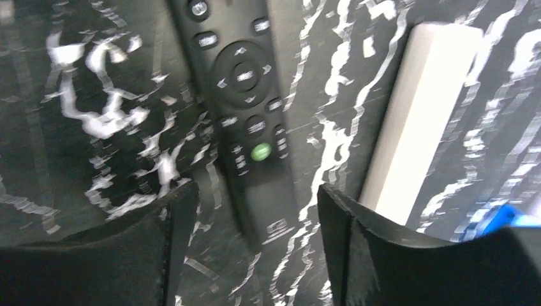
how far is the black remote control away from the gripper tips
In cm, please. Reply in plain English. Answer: My estimate: 8.1 cm.
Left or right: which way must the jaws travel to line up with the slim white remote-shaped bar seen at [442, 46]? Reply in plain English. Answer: Confirmed: right.
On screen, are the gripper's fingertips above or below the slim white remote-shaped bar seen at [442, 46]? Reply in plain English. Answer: In the picture, the gripper's fingertips are below the slim white remote-shaped bar seen at [442, 46].
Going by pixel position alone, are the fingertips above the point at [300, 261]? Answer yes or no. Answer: Yes.
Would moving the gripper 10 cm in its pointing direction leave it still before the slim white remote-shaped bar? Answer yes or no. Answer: no
